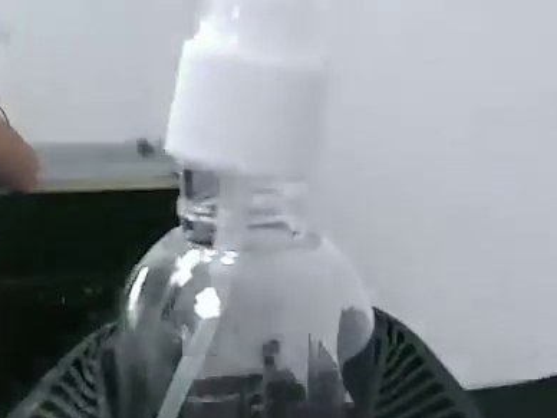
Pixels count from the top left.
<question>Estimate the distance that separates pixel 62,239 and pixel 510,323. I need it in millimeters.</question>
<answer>Approximately 874 mm</answer>
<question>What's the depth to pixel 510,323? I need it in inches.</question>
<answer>Approximately 29 in</answer>
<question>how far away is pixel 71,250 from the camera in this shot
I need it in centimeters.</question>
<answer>Approximately 129 cm</answer>
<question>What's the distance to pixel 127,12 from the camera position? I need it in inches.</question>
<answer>Approximately 63 in</answer>
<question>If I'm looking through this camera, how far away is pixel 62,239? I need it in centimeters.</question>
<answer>Approximately 128 cm</answer>
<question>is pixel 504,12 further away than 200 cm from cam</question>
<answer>No</answer>
